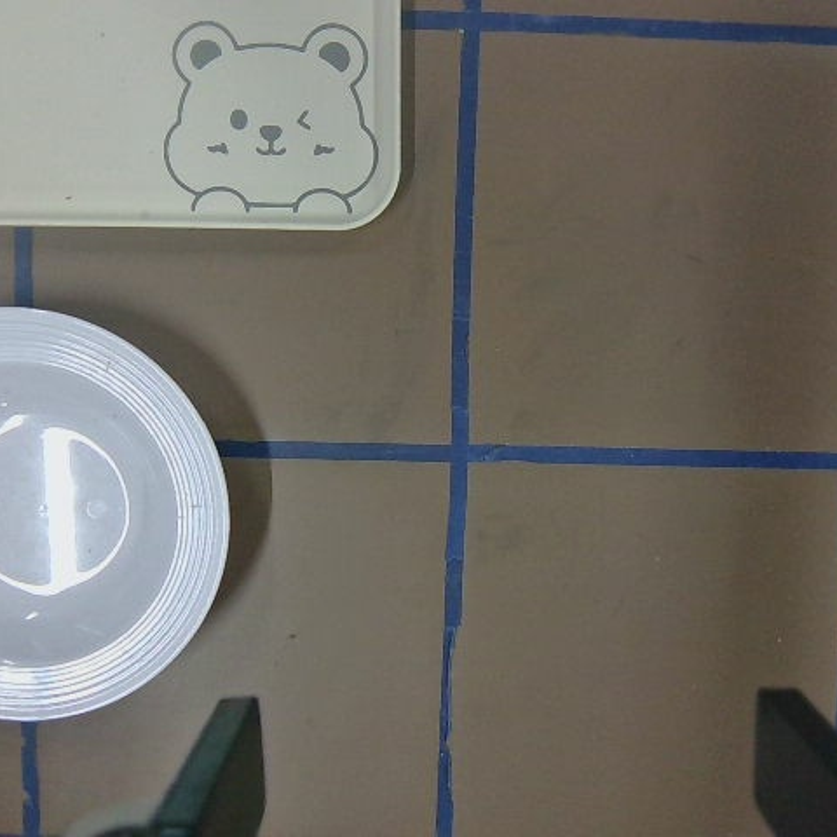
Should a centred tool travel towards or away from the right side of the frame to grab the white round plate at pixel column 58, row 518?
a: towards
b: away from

b

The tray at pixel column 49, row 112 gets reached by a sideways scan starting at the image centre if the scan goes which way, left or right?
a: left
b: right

a

